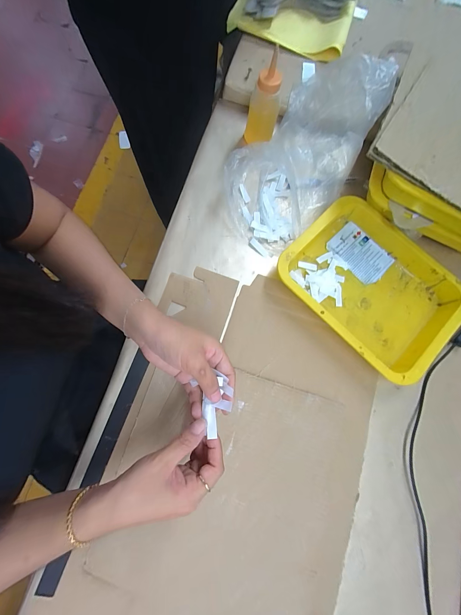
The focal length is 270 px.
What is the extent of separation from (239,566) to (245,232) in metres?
0.461

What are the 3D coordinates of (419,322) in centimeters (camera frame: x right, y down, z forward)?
(29.8, 2.4, 44.2)

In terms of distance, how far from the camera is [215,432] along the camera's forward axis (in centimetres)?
28.9

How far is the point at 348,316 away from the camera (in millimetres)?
438

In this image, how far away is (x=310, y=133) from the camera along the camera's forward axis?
17.28 inches

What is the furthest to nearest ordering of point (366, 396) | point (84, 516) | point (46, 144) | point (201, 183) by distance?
point (46, 144) > point (201, 183) > point (366, 396) > point (84, 516)

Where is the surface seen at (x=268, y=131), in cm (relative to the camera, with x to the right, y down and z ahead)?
(6.6, -31.2, 47.3)

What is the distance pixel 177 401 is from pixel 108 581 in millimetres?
218

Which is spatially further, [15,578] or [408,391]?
[408,391]

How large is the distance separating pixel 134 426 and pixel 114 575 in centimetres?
16.7

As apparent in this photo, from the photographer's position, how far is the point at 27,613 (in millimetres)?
314

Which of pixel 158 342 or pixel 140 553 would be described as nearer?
pixel 158 342

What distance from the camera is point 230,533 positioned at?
34.6 centimetres

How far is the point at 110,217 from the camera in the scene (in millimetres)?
1223

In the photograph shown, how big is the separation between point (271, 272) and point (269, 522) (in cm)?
34.7

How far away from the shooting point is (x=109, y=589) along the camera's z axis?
32.7 centimetres

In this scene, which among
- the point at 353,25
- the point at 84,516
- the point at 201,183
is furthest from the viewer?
the point at 353,25

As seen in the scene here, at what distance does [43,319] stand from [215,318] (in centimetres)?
24.4

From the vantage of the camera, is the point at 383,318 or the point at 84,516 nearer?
the point at 84,516

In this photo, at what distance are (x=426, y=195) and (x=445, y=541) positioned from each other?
1.494 feet

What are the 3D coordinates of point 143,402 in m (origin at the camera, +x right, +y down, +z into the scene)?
(-0.124, 0.133, 0.377)

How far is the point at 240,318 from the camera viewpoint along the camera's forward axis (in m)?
0.426

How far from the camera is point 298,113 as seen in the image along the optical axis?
0.465 meters
